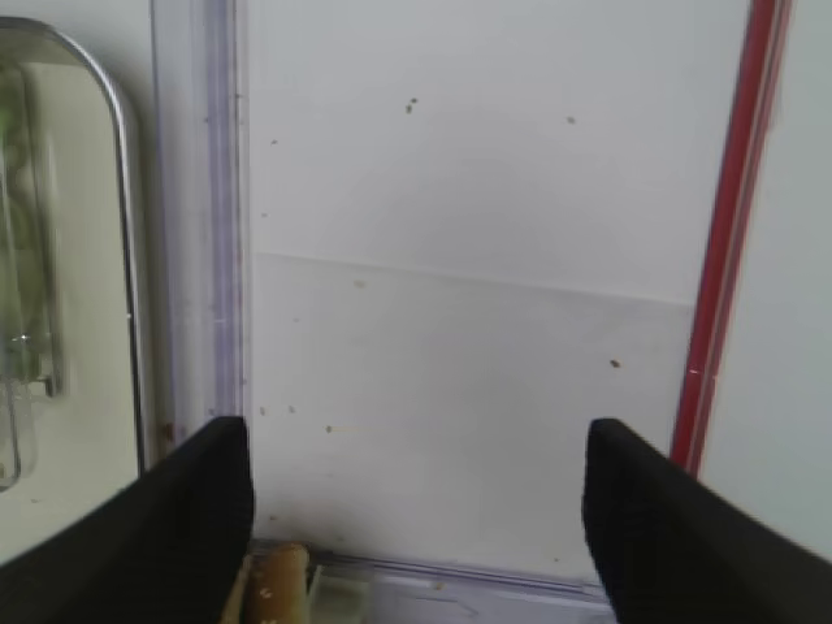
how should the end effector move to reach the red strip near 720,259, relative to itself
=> right by 9.8 cm, then up by 0.9 cm, then forward by 9.6 cm
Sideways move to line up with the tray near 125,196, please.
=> left by 9.8 cm
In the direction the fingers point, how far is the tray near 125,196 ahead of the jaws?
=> around 11.3 cm
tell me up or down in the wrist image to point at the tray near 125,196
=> up
